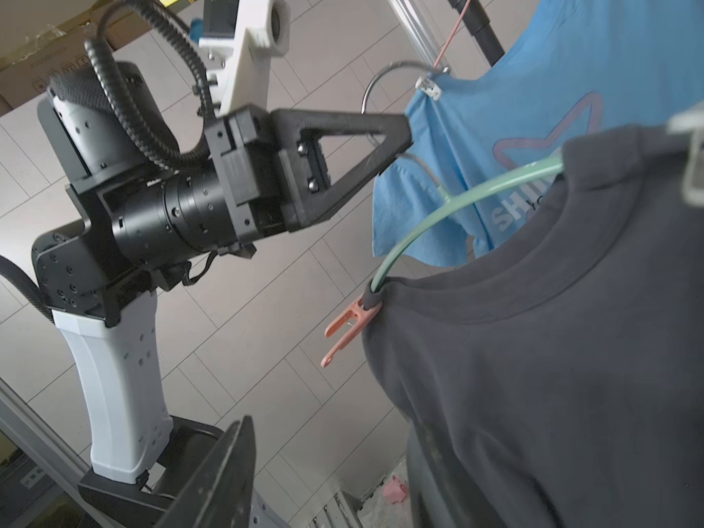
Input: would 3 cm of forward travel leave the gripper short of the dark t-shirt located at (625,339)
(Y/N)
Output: Y
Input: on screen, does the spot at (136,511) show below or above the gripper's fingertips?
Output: In the photo, the spot at (136,511) is below the gripper's fingertips.
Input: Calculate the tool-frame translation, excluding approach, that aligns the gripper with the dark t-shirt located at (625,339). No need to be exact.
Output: Shift 0.14 m to the right and 0.02 m down.
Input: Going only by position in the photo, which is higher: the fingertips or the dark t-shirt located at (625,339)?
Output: The dark t-shirt located at (625,339) is higher in the photo.
